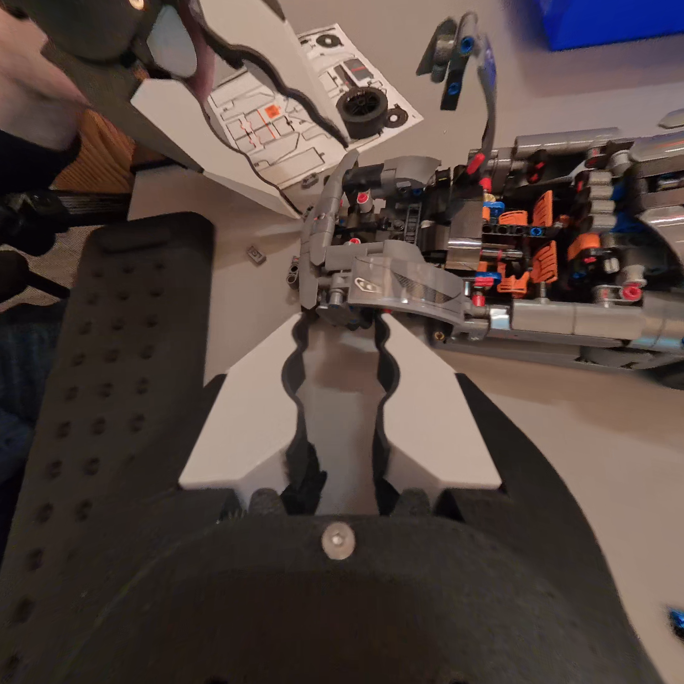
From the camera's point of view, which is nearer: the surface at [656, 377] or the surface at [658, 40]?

The surface at [656, 377]

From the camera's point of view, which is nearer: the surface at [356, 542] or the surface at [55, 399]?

The surface at [356, 542]

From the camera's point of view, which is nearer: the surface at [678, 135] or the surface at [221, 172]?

The surface at [678, 135]

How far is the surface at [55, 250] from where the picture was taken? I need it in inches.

47.7 in

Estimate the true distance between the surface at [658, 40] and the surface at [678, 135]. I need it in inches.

8.8 in

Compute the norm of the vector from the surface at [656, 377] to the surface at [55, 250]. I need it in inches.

70.3 in

